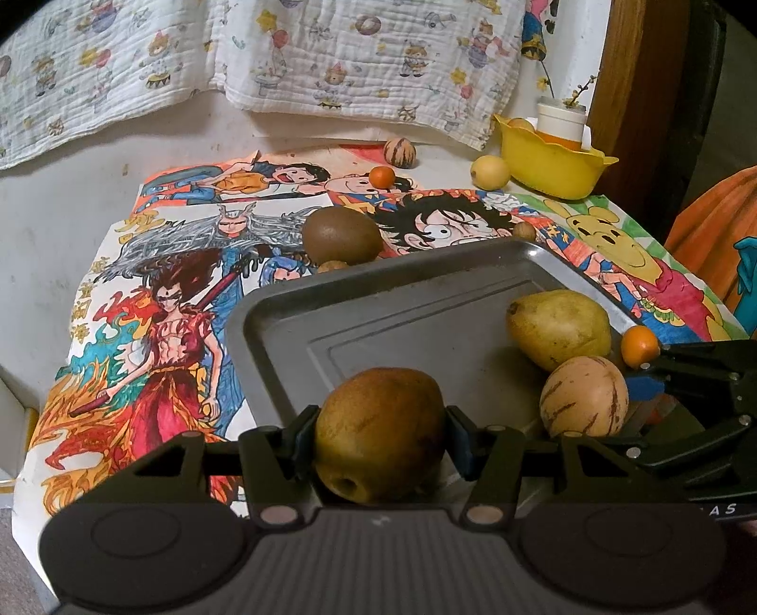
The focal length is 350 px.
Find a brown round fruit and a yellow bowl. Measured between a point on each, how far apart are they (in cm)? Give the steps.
Brown round fruit: pixel (335, 233), depth: about 25.9 cm
Yellow bowl: pixel (550, 169), depth: about 45.8 cm
Difference in the image plane: about 34.3 cm
Depth difference = 45.8 - 25.9 = 19.9 cm
Straight-line distance = sqrt(difference in the image plane^2 + depth difference^2) = sqrt(34.3^2 + 19.9^2) = 39.7 cm
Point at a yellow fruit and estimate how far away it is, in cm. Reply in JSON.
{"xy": [490, 173], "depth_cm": 45.3}
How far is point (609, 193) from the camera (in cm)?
56.1
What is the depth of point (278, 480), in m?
0.072
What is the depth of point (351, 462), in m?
0.110
